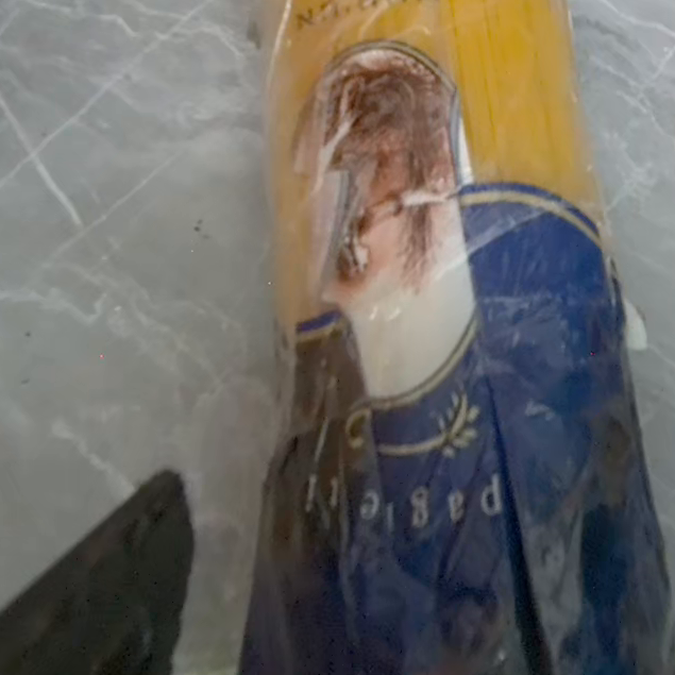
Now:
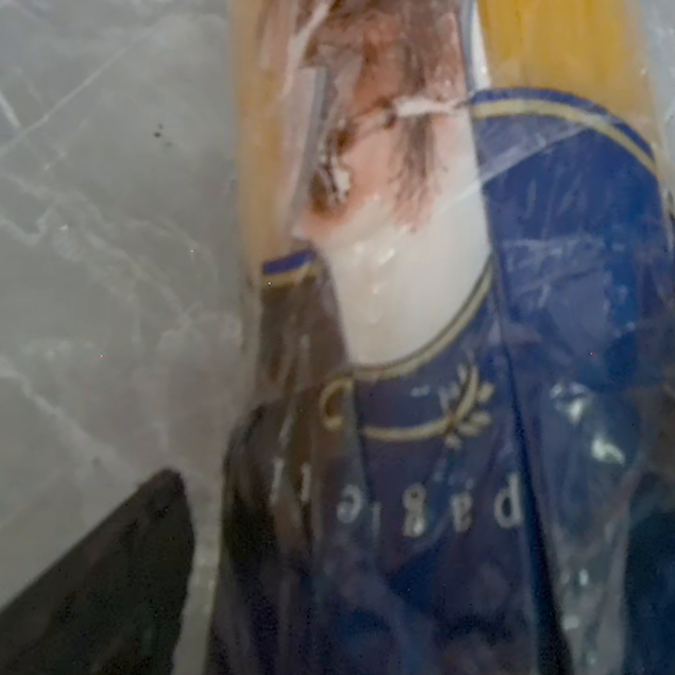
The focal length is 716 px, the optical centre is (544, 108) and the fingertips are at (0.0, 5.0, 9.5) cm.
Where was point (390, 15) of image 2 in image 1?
[397, 130]
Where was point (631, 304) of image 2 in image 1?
[583, 345]
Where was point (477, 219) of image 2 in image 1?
[465, 282]
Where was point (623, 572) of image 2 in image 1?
[579, 549]
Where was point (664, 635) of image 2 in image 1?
[611, 597]
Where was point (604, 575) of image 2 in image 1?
[565, 551]
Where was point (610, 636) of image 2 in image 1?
[570, 597]
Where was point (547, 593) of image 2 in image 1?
[522, 564]
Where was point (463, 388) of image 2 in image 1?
[456, 411]
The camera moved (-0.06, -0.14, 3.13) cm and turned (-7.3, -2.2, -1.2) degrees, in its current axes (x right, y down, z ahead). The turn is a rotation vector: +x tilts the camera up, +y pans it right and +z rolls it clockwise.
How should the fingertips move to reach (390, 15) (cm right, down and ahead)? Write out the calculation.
In image 1: (397, 130)
Lens distortion: small
Corrected for the turn = (397, 130) rotated by (7.3, 2.2, 1.2) degrees = (425, 36)
Parallax in x = 425 − 390 = 35 px
Pixels from centre = 425 − 544 = -119 px
Depth = (focal length × move right − pixels from centre × move ahead) / parallax = (716 × (-0.06) − (-119) × 3.13) / 35 = (-42.96 − (-372.47)) / 35 = 329.51 / 35 = 9.4 cm
Right of the camera = (x − centre x) × depth / focal length = (390 − 544) × 9.4 / 716 = -2.0 cm
Down from the camera = (y − centre y) × depth / focal length = (15 − 108) × 9.4 / 716 = -1.2 cm
From the fingertips = (right, down, depth) − fingertips = (-2.0, -1.2, 9.4) − (0.0, 5.0, 9.5) = (-2.0, -6.2, -0.1) cm
Between the fingers? no
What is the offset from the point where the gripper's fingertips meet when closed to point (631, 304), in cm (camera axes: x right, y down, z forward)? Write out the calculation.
In image 1: (583, 345)
Lens distortion: small, but non-square pixels can throw off triangulation
Estimated depth ≈ 9.0 cm
Right of the camera ≈ 1.1 cm
Down from the camera ≈ 2.3 cm
From the fingertips = (right, down, depth) − fingertips = (1.1, 2.3, 9.0) − (0.0, 5.0, 9.5) = (1.1, -2.7, -0.5) cm
Between the fingers? no
